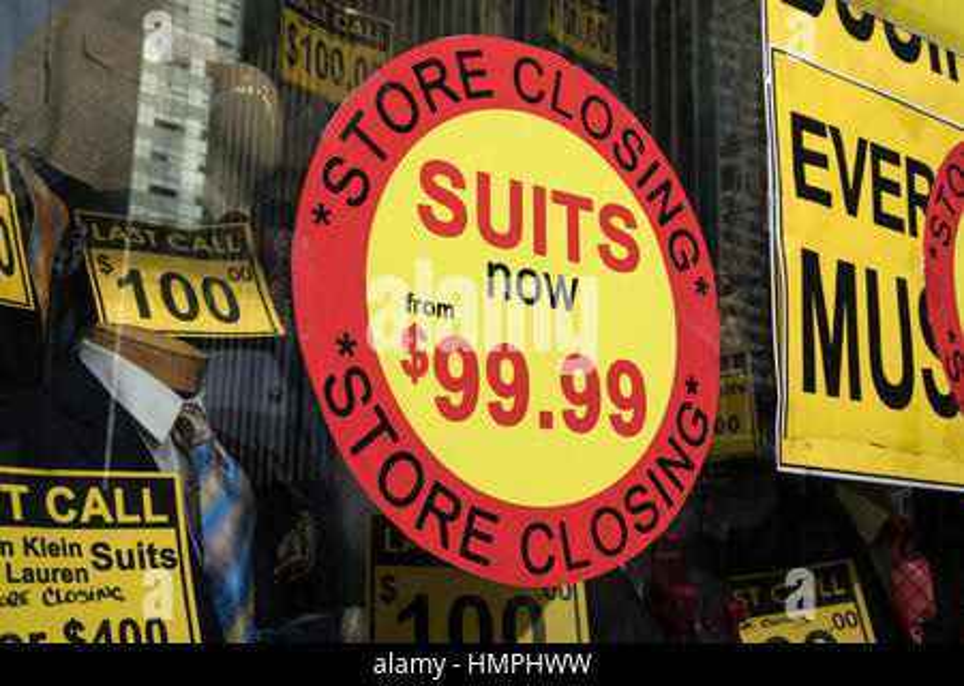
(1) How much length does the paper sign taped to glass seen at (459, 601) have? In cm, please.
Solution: 28.8 cm
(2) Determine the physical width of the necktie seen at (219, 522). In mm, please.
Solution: 70 mm
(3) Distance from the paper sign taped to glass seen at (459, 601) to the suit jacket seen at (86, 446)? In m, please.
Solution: 0.540 m
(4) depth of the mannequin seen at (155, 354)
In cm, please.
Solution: 195.3 cm
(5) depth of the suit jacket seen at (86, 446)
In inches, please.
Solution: 75.3 in
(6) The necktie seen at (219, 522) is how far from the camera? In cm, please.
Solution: 197.4 cm
